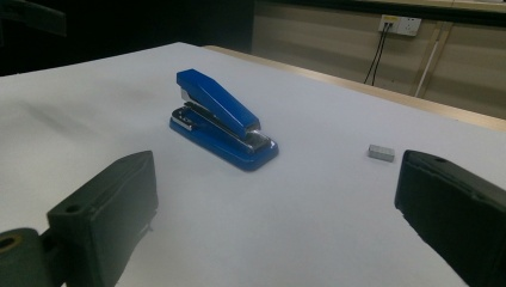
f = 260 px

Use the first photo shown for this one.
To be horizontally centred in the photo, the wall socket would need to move left.
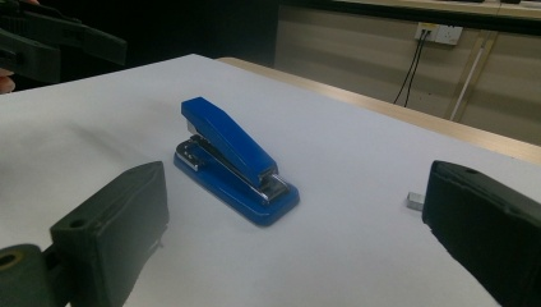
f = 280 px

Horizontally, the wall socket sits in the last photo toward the right.
